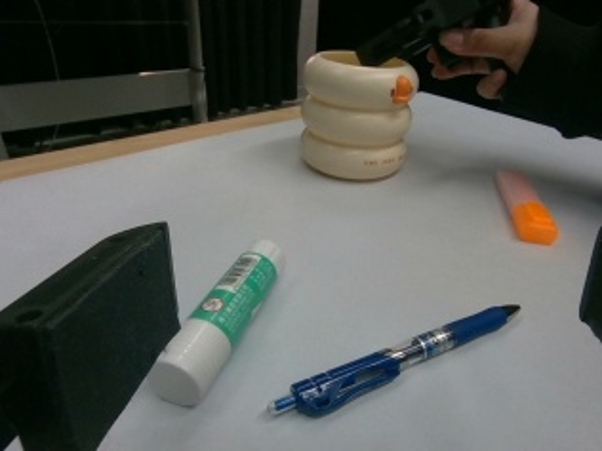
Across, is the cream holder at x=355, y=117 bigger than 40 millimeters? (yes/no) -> yes
